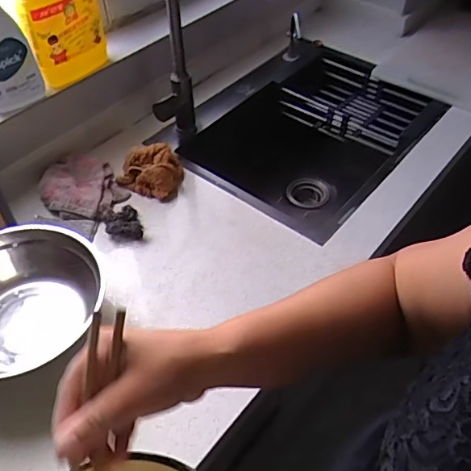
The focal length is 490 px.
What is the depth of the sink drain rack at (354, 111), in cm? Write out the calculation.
Opposite edges: (284, 82), (402, 135)
True span ≈ 30.8 cm
Span in pixels = √((402 − 284)² + (135 − 82)²) = 129 px
Depth = focal length × true span ÷ span in pixels = 490 × 30.8 ÷ 129 = 117.0 cm
